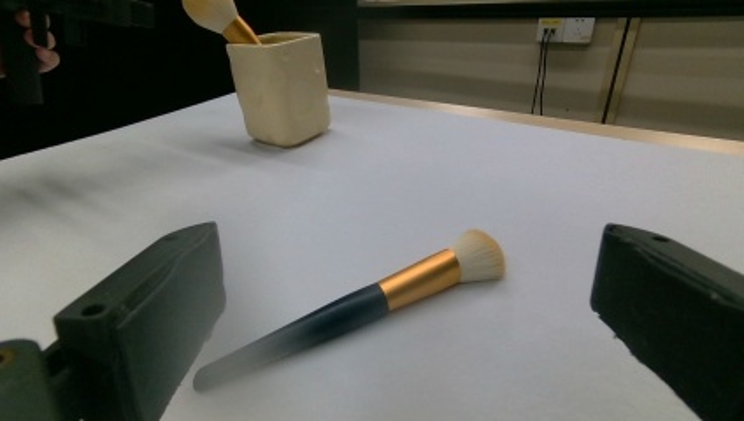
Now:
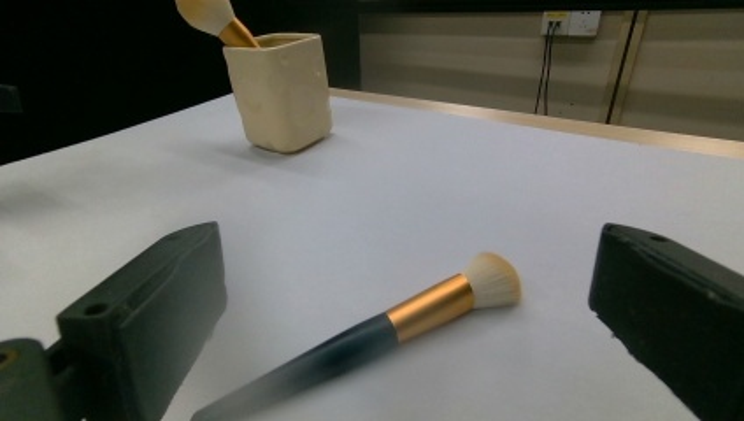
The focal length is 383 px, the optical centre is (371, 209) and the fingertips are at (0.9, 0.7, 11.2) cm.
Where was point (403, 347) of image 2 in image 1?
[392, 315]
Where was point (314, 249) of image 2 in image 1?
[311, 232]
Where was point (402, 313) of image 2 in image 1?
[393, 283]
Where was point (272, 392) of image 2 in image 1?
[266, 353]
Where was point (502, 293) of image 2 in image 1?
[487, 267]
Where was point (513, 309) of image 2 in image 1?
[498, 283]
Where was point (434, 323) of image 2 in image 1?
[422, 294]
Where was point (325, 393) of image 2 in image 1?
[317, 356]
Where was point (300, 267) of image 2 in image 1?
[297, 247]
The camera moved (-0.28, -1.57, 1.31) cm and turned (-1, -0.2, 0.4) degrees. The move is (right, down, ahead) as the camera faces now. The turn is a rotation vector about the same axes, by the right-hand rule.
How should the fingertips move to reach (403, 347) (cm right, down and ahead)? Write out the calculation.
Match in image 1: (392, 315)
Lens distortion: small
Corrected for the turn = (392, 315) rotated by (1, 0.2, -0.4) degrees = (394, 308)
Disparity in y = 308 - 347 = -39 px
Pixels from centre = 308 - 209 = 99 px
Depth = (focal length · move down - pixels from centre · move ahead) / disparity = (383 · (-1.57) - 99 · 1.31) / (-39) = (-601.31 - 129.69) / (-39) = -731 / (-39) = 18.7 cm
Right of the camera = (x - centre x) · depth / focal length = (403 - 371) · 18.7 / 383 = 1.6 cm
Down from the camera = (y - centre y) · depth / focal length = (347 - 209) · 18.7 / 383 = 6.7 cm
Offset = (right, down, depth) - fingertips = (1.6, 6.7, 18.7) - (0.9, 0.7, 11.2) = (0.7, 6.0, 7.5) cm
If I closed now, would that point be between the fingertips? no
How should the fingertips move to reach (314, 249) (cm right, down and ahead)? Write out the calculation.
Match in image 1: (311, 232)
Lens distortion: small
Corrected for the turn = (311, 232) rotated by (1, 0.2, -0.4) degrees = (313, 226)
Disparity in y = 226 - 249 = -23 px
Pixels from centre = 226 - 209 = 17 px
Depth = (focal length · move down - pixels from centre · move ahead) / disparity = (383 · (-1.57) - 17 · 1.31) / (-23) = (-601.31 - 22.27) / (-23) = -623.58 / (-23) = 27.1 cm
Right of the camera = (x - centre x) · depth / focal length = (314 - 371) · 27.1 / 383 = -4.0 cm
Down from the camera = (y - centre y) · depth / focal length = (249 - 209) · 27.1 / 383 = 2.8 cm
Offset = (right, down, depth) - fingertips = (-4.0, 2.8, 27.1) - (0.9, 0.7, 11.2) = (-4.9, 2.1, 15.9) cm
If I closed now, would that point be between the fingertips? no
